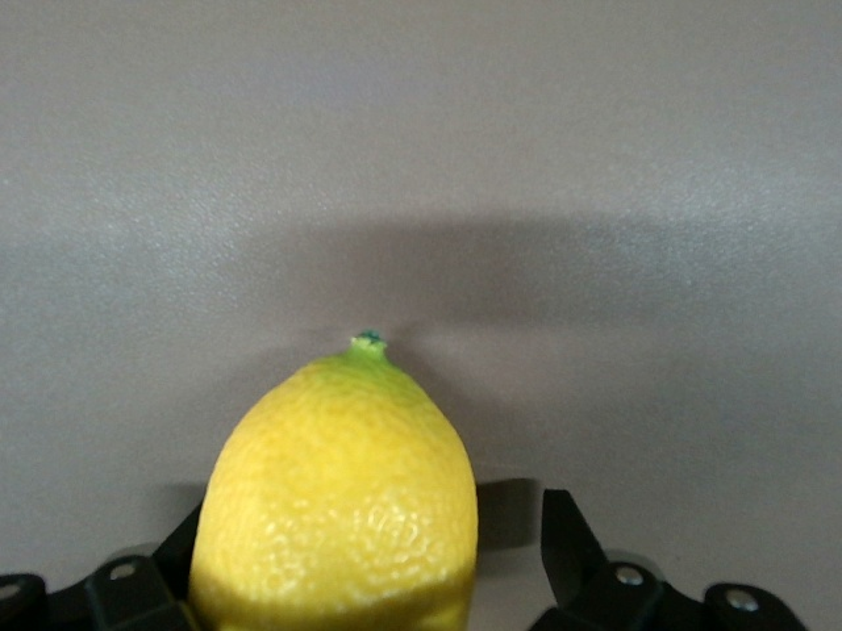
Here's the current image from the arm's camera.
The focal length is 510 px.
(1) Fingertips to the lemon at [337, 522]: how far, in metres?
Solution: 0.077 metres
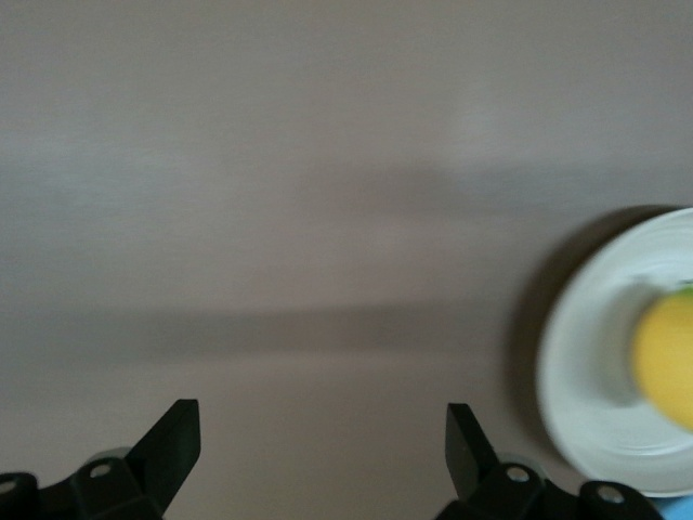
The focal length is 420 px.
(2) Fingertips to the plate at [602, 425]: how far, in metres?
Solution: 0.222 metres
